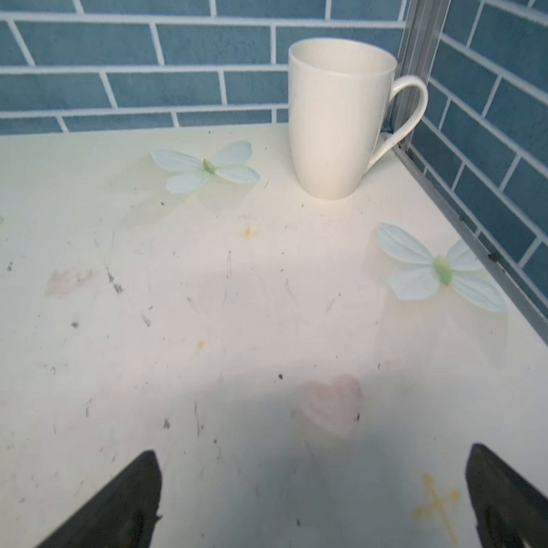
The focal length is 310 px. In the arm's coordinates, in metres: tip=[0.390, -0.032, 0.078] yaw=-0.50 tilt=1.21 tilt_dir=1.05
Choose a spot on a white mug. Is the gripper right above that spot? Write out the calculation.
White mug: pixel (336, 119)
Spot straight below the gripper: (298, 506)
Gap right in the image ~ 0.023 m
Gap up in the image ~ 0.230 m
Image right, in the arm's axes = (cos(yaw), sin(yaw)) = (cos(-0.50), sin(-0.50)) = (0.878, -0.479)
Image up, in the arm's axes = (-sin(yaw), cos(yaw)) = (0.479, 0.878)
Move = gap right * image right + gap up * image up = 0.023 * (0.878, -0.479) + 0.230 * (0.479, 0.878) = (0.130, 0.191) m
Target = tip + move = (0.390, -0.032) + (0.130, 0.191) = (0.520, 0.159) m
Distance to move = sqrt(0.130**2 + 0.191**2) = 0.231 m
Lined up (within 0.02 m)? 0.231 >= 0.02, so no
